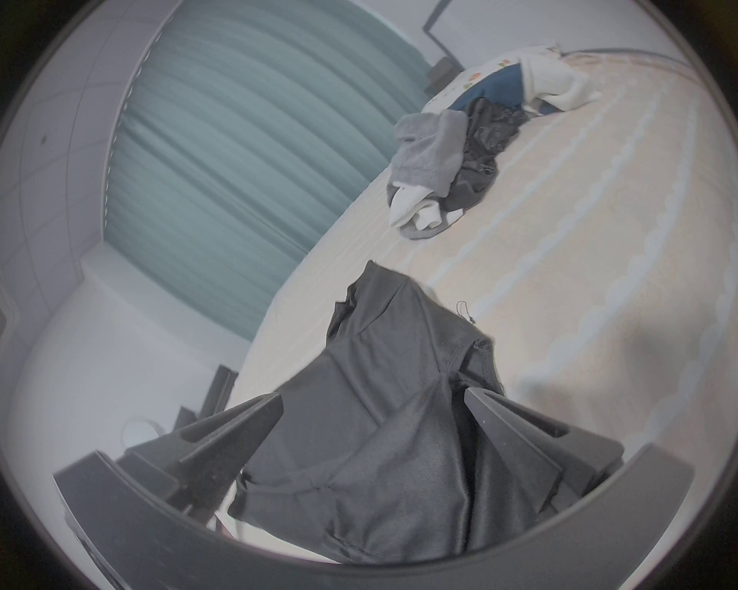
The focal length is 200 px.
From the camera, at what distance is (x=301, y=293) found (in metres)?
0.779

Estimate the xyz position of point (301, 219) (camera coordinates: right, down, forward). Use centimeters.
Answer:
(-54.4, -60.8, 151.4)

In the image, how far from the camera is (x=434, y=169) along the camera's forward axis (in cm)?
22.2

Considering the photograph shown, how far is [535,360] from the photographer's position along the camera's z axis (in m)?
0.108

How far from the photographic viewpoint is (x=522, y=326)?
128mm

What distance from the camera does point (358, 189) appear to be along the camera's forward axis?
139.3 centimetres

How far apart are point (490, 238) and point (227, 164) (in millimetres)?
1841

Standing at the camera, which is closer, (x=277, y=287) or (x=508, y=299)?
(x=508, y=299)

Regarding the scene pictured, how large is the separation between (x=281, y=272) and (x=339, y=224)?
102.0cm

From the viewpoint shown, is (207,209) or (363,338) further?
(207,209)

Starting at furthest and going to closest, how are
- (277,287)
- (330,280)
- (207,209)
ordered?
(277,287), (207,209), (330,280)

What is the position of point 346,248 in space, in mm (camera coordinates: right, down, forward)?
(-70, -147, 623)

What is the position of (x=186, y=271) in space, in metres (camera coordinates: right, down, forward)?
(-1.940, -0.247, 1.662)

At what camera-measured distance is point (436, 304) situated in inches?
7.89

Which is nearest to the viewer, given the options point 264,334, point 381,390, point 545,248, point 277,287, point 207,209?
point 545,248

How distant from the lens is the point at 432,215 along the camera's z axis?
0.261 meters

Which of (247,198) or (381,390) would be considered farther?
(247,198)

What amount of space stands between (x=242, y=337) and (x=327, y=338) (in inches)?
102.76

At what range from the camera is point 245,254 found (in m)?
1.672

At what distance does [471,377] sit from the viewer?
0.135m

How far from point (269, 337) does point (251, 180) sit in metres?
1.257

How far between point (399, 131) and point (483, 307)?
31.8cm

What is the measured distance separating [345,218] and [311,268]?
344 mm
